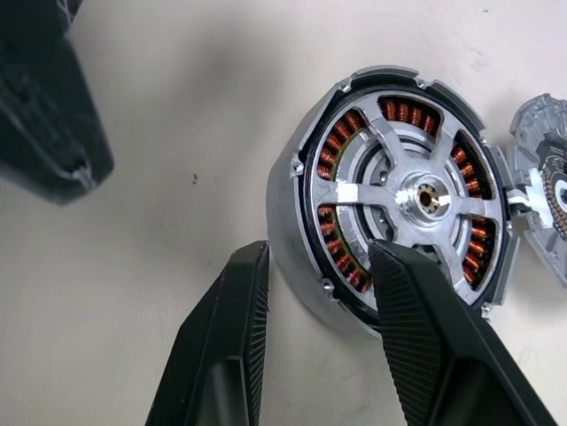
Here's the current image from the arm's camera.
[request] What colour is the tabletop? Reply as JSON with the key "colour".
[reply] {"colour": "off-white"}
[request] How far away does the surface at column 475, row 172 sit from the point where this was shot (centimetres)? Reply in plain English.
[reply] Roughly 13.6 centimeters from the viewpoint.
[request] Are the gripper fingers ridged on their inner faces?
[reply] Yes, they're ridged.
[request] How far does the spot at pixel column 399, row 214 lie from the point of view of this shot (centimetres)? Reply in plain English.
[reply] Around 11.0 centimeters.
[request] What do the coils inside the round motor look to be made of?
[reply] Copper wire
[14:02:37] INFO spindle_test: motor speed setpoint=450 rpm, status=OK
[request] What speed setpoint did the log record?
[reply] The log recorded a speed setpoint of 450 rpm.
